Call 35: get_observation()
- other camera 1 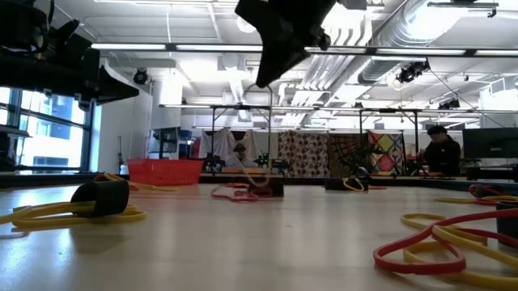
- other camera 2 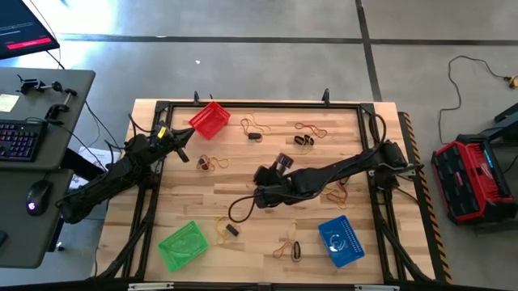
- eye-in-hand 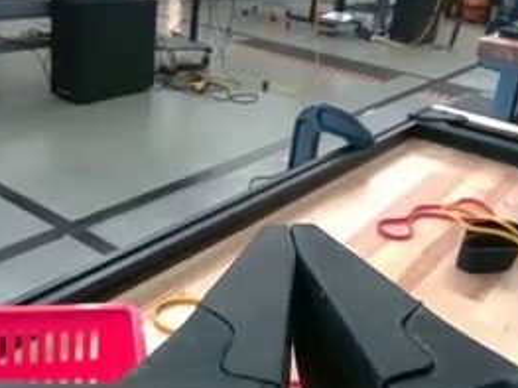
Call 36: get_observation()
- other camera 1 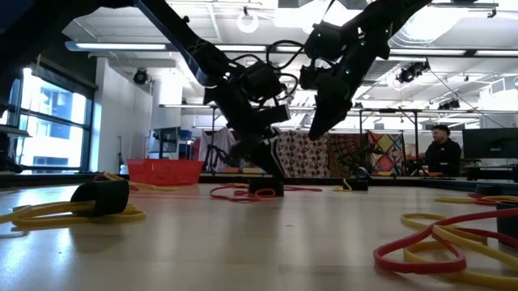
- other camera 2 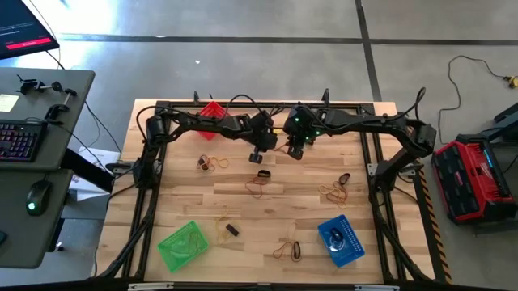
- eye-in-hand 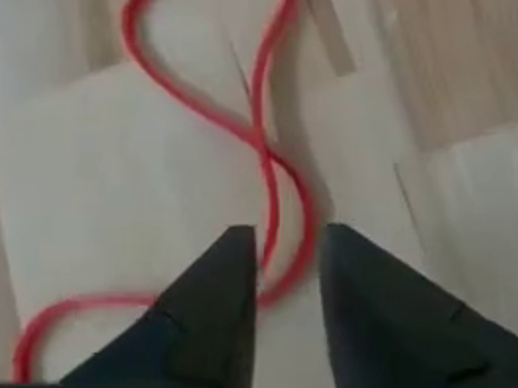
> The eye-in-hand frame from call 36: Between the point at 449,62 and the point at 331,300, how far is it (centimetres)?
The straight-line distance between the point at 331,300 and the point at 449,62 is 6 centimetres.
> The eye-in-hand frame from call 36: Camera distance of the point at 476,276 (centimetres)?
Measured from the camera, the point at 476,276 is 13 centimetres away.
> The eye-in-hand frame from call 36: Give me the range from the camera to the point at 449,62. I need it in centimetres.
Measured from the camera, the point at 449,62 is 13 centimetres away.
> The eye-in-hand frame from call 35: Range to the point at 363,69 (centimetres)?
Along the camera's viewing axis, the point at 363,69 is 496 centimetres out.
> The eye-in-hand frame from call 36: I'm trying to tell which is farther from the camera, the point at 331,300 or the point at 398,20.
From the camera's viewpoint, the farther of the point at 331,300 and the point at 398,20 is the point at 398,20.
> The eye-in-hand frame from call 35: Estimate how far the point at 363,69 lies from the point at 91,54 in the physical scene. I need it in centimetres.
Between the point at 91,54 and the point at 363,69, the distance is 231 centimetres.
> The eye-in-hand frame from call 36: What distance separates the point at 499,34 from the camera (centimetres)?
Seen from the camera, the point at 499,34 lies at a depth of 13 centimetres.
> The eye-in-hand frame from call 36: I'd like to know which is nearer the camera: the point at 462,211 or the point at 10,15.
Of the point at 462,211 and the point at 10,15, the lower depth value goes to the point at 462,211.
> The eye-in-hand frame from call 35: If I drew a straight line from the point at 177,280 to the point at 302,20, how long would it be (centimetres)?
The straight-line distance between the point at 177,280 and the point at 302,20 is 548 centimetres.
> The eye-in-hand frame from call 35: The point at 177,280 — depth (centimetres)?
The camera sees the point at 177,280 at a depth of 44 centimetres.
